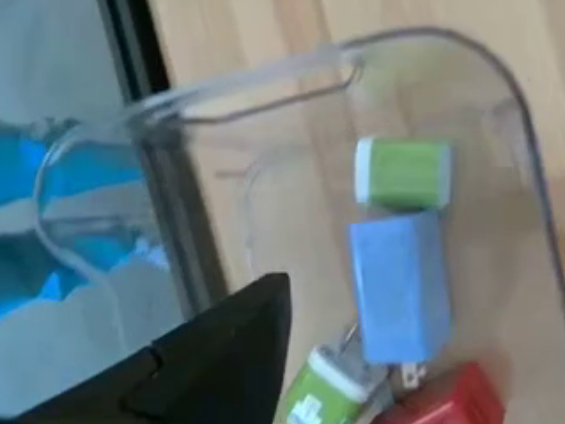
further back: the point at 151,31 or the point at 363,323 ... the point at 151,31
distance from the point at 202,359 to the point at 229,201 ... 22.7 cm
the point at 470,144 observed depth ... 23.6 cm
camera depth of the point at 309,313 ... 28.3 cm
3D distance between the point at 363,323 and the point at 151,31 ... 19.7 cm
